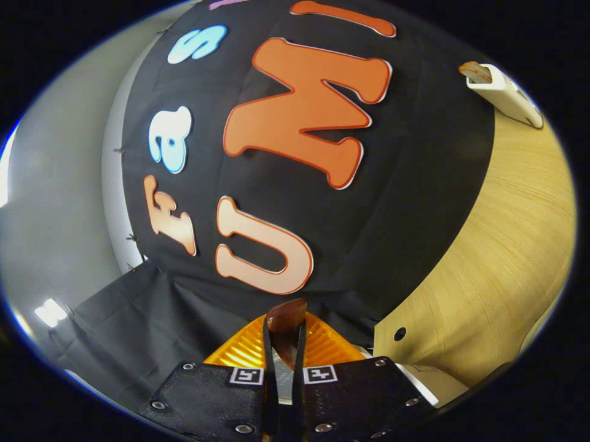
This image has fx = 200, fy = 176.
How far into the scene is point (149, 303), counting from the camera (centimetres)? About 70.0 cm.
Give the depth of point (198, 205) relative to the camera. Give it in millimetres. About 516 mm.
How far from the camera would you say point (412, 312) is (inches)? About 18.9 in.
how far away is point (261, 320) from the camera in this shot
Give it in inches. About 4.5 in.
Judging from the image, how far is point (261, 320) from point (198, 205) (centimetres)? About 49.3 cm.
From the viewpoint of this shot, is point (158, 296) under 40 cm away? No.
